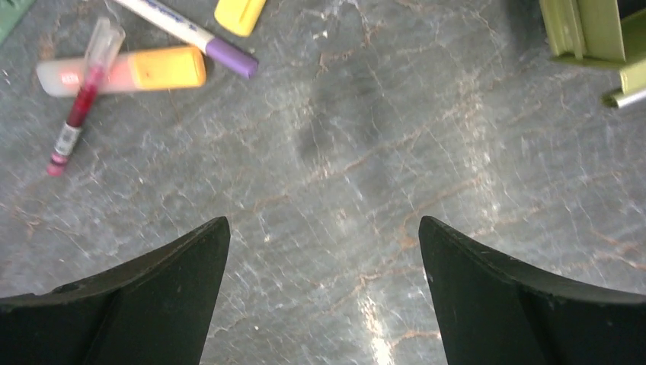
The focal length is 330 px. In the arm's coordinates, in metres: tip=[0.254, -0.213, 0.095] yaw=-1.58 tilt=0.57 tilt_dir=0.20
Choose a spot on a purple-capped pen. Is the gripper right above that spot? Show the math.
Purple-capped pen: pixel (205, 37)
Where the gripper would land: (340, 172)
Error right in the image ≈ -0.082 m
Error up in the image ≈ 0.086 m
Image right, in the arm's axes = (cos(yaw), sin(yaw)) = (cos(-1.58), sin(-1.58)) = (-0.009, -1.000)
Image up, in the arm's axes = (-sin(yaw), cos(yaw)) = (1.000, -0.009)
Move = error right × image right + error up × image up = -0.082 × (-0.009, -1.000) + 0.086 × (1.000, -0.009) = (0.087, 0.081) m
New position = tip + move = (0.254, -0.213) + (0.087, 0.081) = (0.341, -0.132) m
Distance to move = √(0.087² + 0.081²) = 0.119 m
Lined up (within 0.02 m)? 0.119 ≥ 0.02, so no
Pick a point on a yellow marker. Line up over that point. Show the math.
Yellow marker: pixel (238, 20)
Where the gripper would land: (340, 172)
Error right in the image ≈ -0.059 m
Error up in the image ≈ 0.094 m
Image right, in the arm's axes = (cos(yaw), sin(yaw)) = (cos(-1.58), sin(-1.58)) = (-0.009, -1.000)
Image up, in the arm's axes = (-sin(yaw), cos(yaw)) = (1.000, -0.009)
Move = error right × image right + error up × image up = -0.059 × (-0.009, -1.000) + 0.094 × (1.000, -0.009) = (0.095, 0.058) m
New position = tip + move = (0.254, -0.213) + (0.095, 0.058) = (0.349, -0.155) m
Distance to move = √(0.095² + 0.058²) = 0.111 m
Lined up to begin with (within 0.02 m)? 0.111 ≥ 0.02, so no
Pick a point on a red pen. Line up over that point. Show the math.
Red pen: pixel (108, 34)
Where the gripper would land: (340, 172)
Error right in the image ≈ -0.132 m
Error up in the image ≈ 0.088 m
Image right, in the arm's axes = (cos(yaw), sin(yaw)) = (cos(-1.58), sin(-1.58)) = (-0.009, -1.000)
Image up, in the arm's axes = (-sin(yaw), cos(yaw)) = (1.000, -0.009)
Move = error right × image right + error up × image up = -0.132 × (-0.009, -1.000) + 0.088 × (1.000, -0.009) = (0.089, 0.131) m
New position = tip + move = (0.254, -0.213) + (0.089, 0.131) = (0.343, -0.082) m
Distance to move = √(0.089² + 0.131²) = 0.158 m
Lined up to begin with (within 0.02 m)? 0.158 ≥ 0.02, so no
